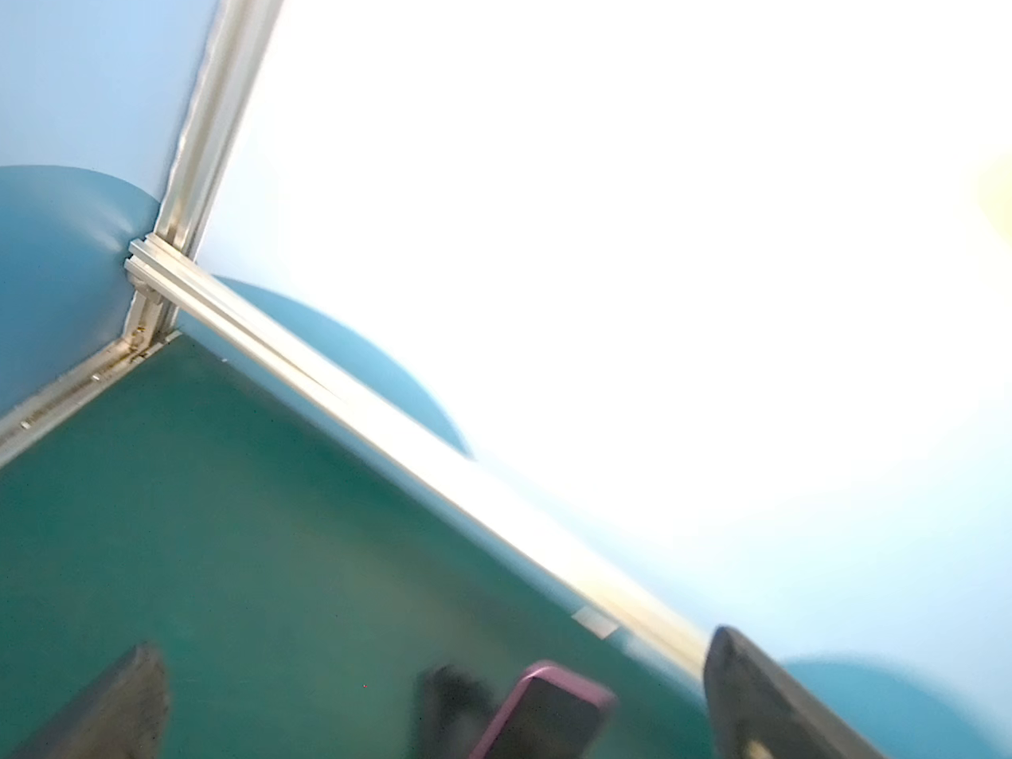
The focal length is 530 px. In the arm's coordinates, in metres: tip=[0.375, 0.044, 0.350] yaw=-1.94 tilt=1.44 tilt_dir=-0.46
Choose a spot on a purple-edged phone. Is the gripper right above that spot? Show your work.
Purple-edged phone: at (547, 723)
Where the gripper would land: below the image
Error right in the image ≈ 0.229 m
Error up in the image ≈ 0.105 m
Image right, in the arm's axes = (cos(yaw), sin(yaw)) = (cos(-1.94), sin(-1.94)) = (-0.361, -0.933)
Image up, in the arm's axes = (-sin(yaw), cos(yaw)) = (0.933, -0.361)
Move = error right * image right + error up * image up = 0.229 * (-0.361, -0.933) + 0.105 * (0.933, -0.361) = (0.015, -0.252) m
Goal = tip + move = (0.375, 0.044) + (0.015, -0.252) = (0.390, -0.208) m
Distance to move = sqrt(0.015^2 + (-0.252)^2) = 0.252 m
Lined up (within 0.02 m)? 0.252 >= 0.02, so no
